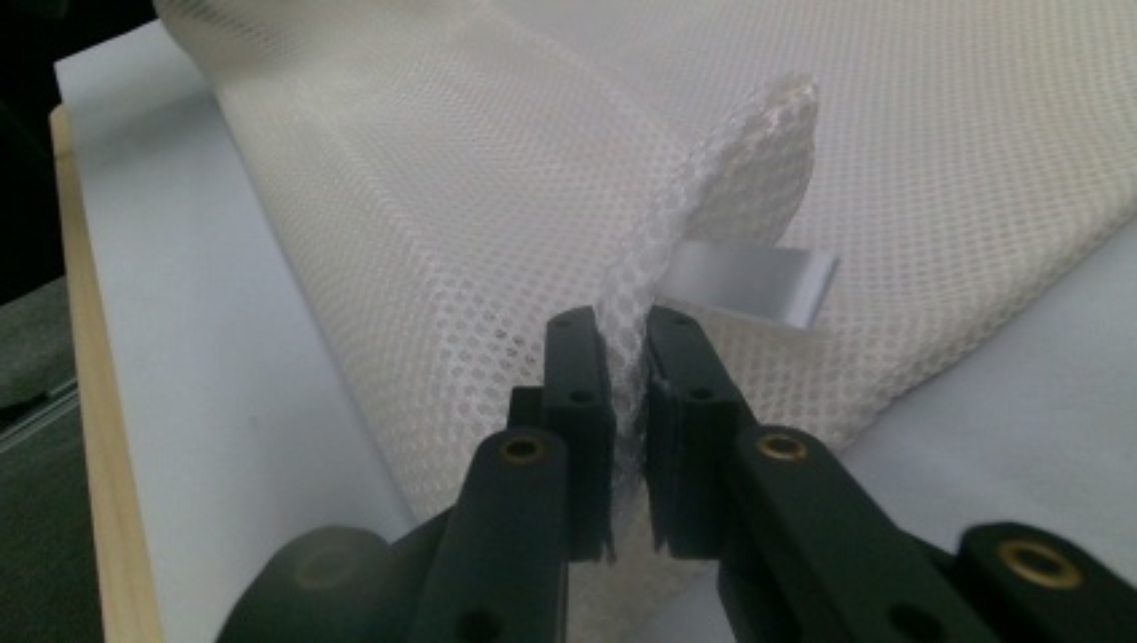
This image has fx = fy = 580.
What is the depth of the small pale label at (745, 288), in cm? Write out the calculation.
True size ~ 1.7 cm
Endpoints: (741, 314), (753, 245)
Size in the image = sqrt((753 - 741)**2 + (314 - 245)**2) = 70 px
Distance = focal length * true size / size in the image = 580 * 1.7 / 70 = 14.1 cm
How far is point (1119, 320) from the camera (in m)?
0.152
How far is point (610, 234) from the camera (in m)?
0.190
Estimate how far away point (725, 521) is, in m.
0.073
